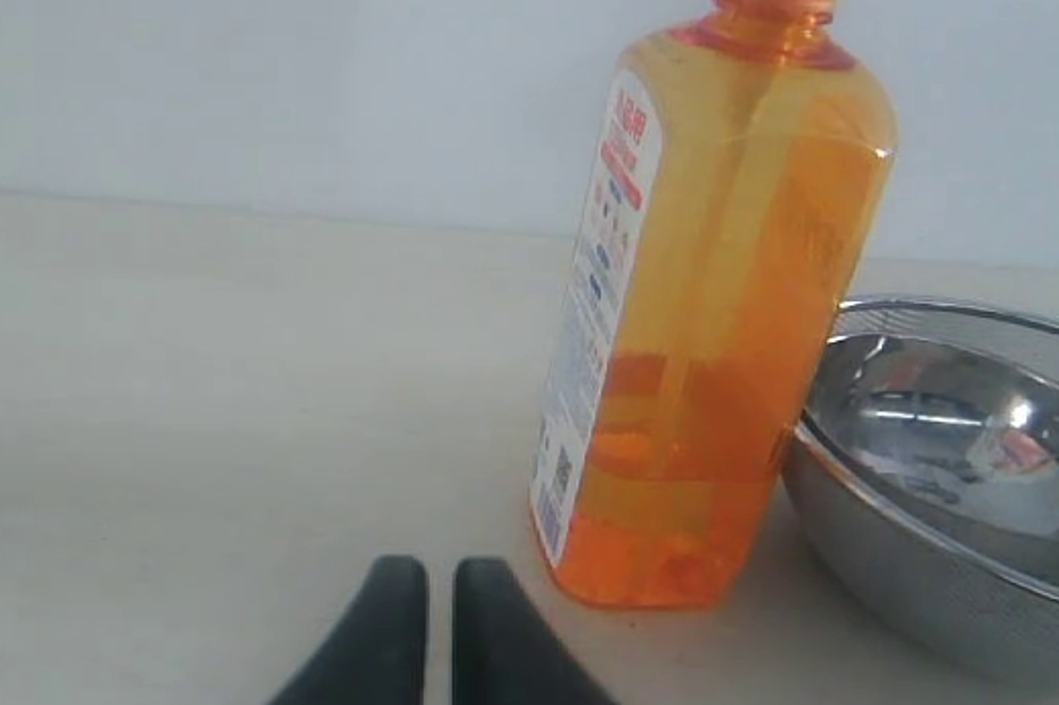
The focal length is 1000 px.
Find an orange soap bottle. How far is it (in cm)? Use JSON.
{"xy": [703, 300], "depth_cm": 31.8}
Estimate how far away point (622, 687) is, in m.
0.351
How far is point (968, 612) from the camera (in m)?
0.326
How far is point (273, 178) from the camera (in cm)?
64.7
